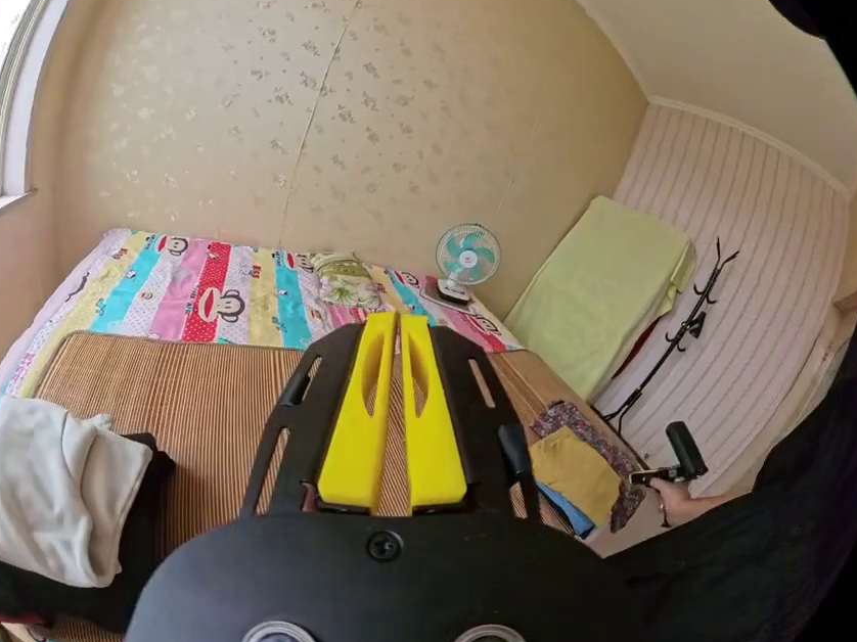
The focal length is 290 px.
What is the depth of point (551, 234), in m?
2.082
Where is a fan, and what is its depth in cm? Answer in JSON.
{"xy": [466, 256], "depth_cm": 161.1}
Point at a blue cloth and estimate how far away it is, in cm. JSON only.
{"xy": [576, 517], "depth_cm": 64.6}
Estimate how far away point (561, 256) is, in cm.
211.9
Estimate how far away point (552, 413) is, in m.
1.054
